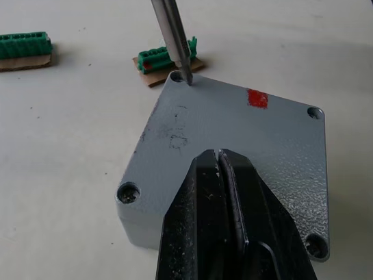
Taking the spot at pixel column 314, row 214 as the reference, the spot at pixel column 271, row 80 is farther away by 0.120 meters.
Ranking the spot at pixel column 104, row 164 and the flat grey lid @ column 246, row 138 by depth, the farther comes out as the spot at pixel column 104, row 164.
Measured from the camera, the farther of the spot at pixel column 222, row 208 and the spot at pixel column 177, row 41 is the spot at pixel column 177, row 41.
The picture puts the spot at pixel column 210, row 60 at a depth of 0.222 meters.
